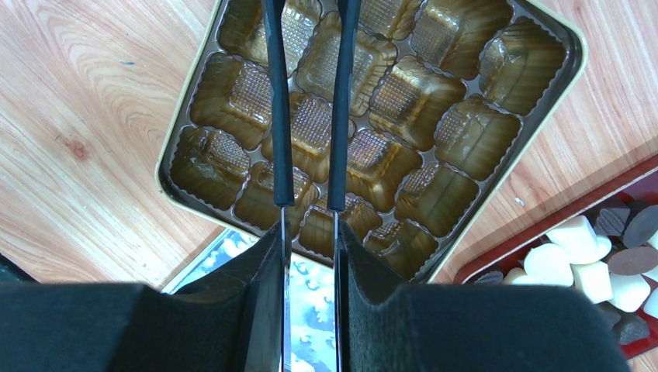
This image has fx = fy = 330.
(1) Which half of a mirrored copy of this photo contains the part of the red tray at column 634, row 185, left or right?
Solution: left
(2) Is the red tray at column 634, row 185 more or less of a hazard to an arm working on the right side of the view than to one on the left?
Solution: more
